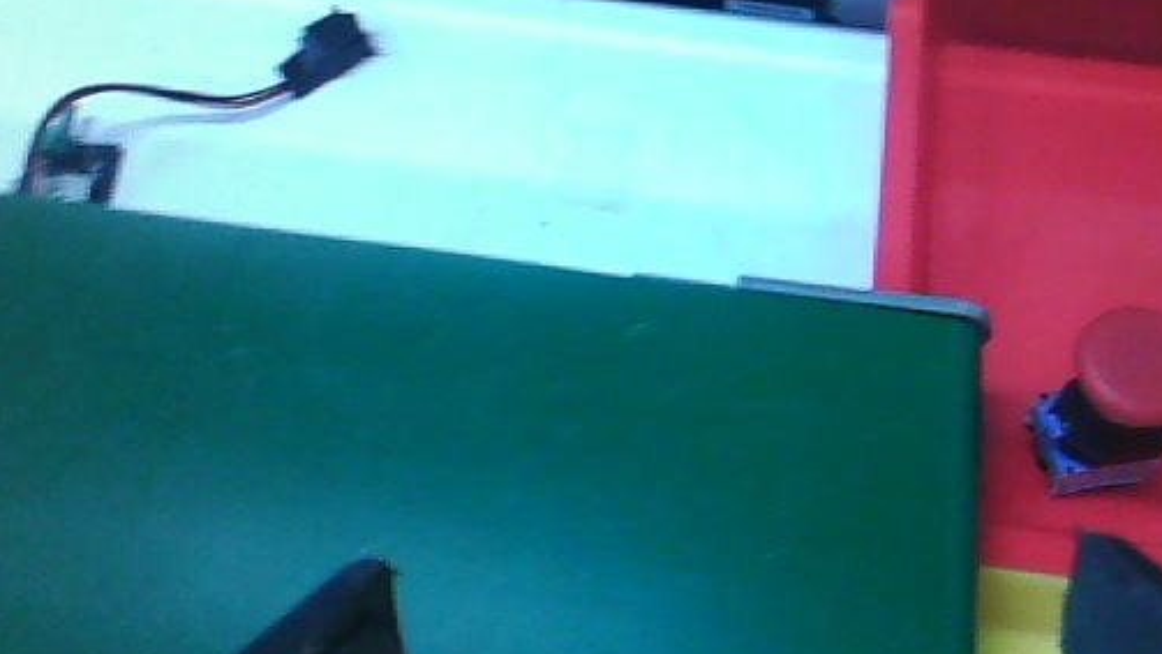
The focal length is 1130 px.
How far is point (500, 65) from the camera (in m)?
0.481
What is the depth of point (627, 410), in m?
0.334
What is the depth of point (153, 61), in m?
0.477
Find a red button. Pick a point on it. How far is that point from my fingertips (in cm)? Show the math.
Where the fingertips would meet: at (751, 636), depth: about 11.7 cm
Red button: at (1137, 361), depth: about 33.3 cm
Forward = object depth - fingertip depth = 33.3 - 11.7 = 21.6 cm
Right of the fingertips: about 11.8 cm
Down from the fingertips: about -2.1 cm
Distance = sqrt(forward^2 + right^2 + down^2) = sqrt(21.6^2 + 11.8^2 + (-2.1)^2) = 24.7 cm
